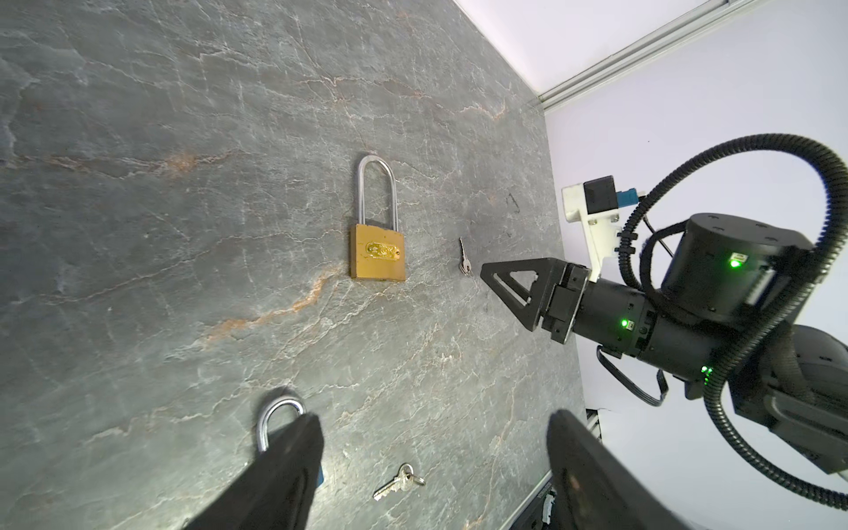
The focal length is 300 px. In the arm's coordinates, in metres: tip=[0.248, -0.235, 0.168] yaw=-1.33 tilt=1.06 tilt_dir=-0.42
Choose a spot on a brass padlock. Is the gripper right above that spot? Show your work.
Brass padlock: pixel (378, 262)
Where the gripper would land: (249, 395)
Offset right in the picture ≈ 0.084 m
Offset up in the picture ≈ 0.099 m
Picture right, in the arm's axes = (cos(yaw), sin(yaw)) = (cos(-1.33), sin(-1.33)) = (0.238, -0.971)
Picture up, in the arm's axes = (-sin(yaw), cos(yaw)) = (0.971, 0.238)
Move = offset right · picture right + offset up · picture up = 0.084 · (0.238, -0.971) + 0.099 · (0.971, 0.238) = (0.116, -0.058) m
Goal = tip + move = (0.248, -0.235) + (0.116, -0.058) = (0.364, -0.293) m
Distance to move = √(0.116² + (-0.058)²) = 0.130 m
Lined up (within 0.02 m)? 0.130 ≥ 0.02, so no
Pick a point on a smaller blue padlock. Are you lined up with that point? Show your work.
Smaller blue padlock: pixel (287, 400)
Where the gripper would land: (249, 395)
Offset right in the picture ≈ 0.023 m
Offset up in the picture ≈ -0.005 m
Picture right, in the arm's axes = (cos(yaw), sin(yaw)) = (cos(-1.33), sin(-1.33)) = (0.238, -0.971)
Picture up, in the arm's axes = (-sin(yaw), cos(yaw)) = (0.971, 0.238)
Move = offset right · picture right + offset up · picture up = 0.023 · (0.238, -0.971) + (-0.005) · (0.971, 0.238) = (0.001, -0.024) m
Goal = tip + move = (0.248, -0.235) + (0.001, -0.024) = (0.249, -0.259) m
Distance to move = √(0.001² + (-0.024)²) = 0.024 m
Lined up (within 0.02 m)? 0.024 ≥ 0.02, so no
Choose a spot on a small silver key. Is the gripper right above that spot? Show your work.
Small silver key: pixel (466, 262)
Where the gripper would land: (249, 395)
Offset right in the picture ≈ 0.236 m
Offset up in the picture ≈ 0.134 m
Picture right, in the arm's axes = (cos(yaw), sin(yaw)) = (cos(-1.33), sin(-1.33)) = (0.238, -0.971)
Picture up, in the arm's axes = (-sin(yaw), cos(yaw)) = (0.971, 0.238)
Move = offset right · picture right + offset up · picture up = 0.236 · (0.238, -0.971) + 0.134 · (0.971, 0.238) = (0.186, -0.197) m
Goal = tip + move = (0.248, -0.235) + (0.186, -0.197) = (0.434, -0.432) m
Distance to move = √(0.186² + (-0.197)²) = 0.271 m
Lined up (within 0.02 m)? 0.271 ≥ 0.02, so no
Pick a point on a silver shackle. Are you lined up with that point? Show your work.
Silver shackle: pixel (369, 159)
Where the gripper would land: (249, 395)
Offset right in the picture ≈ 0.073 m
Offset up in the picture ≈ 0.196 m
Picture right, in the arm's axes = (cos(yaw), sin(yaw)) = (cos(-1.33), sin(-1.33)) = (0.238, -0.971)
Picture up, in the arm's axes = (-sin(yaw), cos(yaw)) = (0.971, 0.238)
Move = offset right · picture right + offset up · picture up = 0.073 · (0.238, -0.971) + 0.196 · (0.971, 0.238) = (0.208, -0.024) m
Goal = tip + move = (0.248, -0.235) + (0.208, -0.024) = (0.456, -0.259) m
Distance to move = √(0.208² + (-0.024)²) = 0.209 m
Lined up (within 0.02 m)? 0.209 ≥ 0.02, so no
